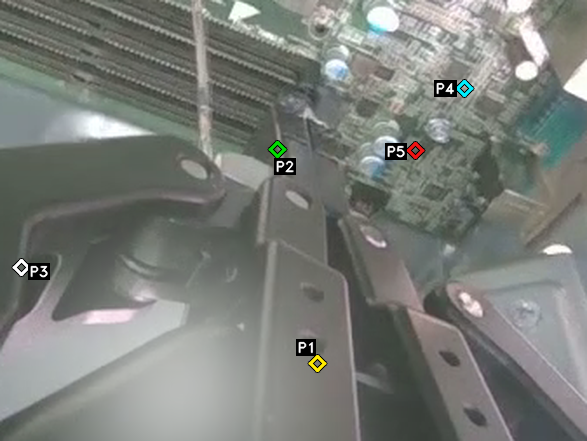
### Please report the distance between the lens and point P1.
7.9 cm

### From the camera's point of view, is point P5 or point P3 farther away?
point P5

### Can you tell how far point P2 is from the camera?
13.8 cm

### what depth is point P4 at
21.6 cm

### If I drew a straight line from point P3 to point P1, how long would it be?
3.5 cm

